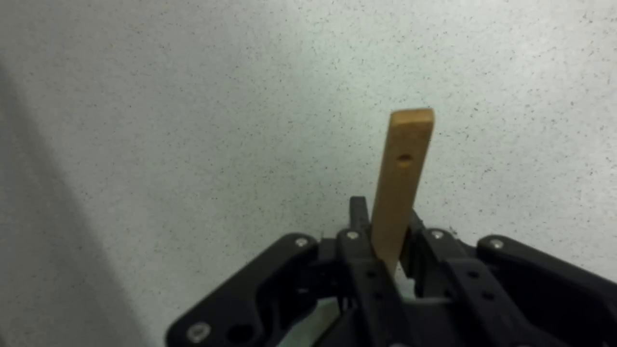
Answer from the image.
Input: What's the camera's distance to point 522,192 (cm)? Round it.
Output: Approximately 28 cm
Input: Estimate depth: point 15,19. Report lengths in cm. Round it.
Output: Approximately 41 cm
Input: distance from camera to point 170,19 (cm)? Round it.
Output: Approximately 35 cm
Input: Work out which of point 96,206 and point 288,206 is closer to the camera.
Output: Point 288,206
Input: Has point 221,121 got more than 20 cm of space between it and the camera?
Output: Yes
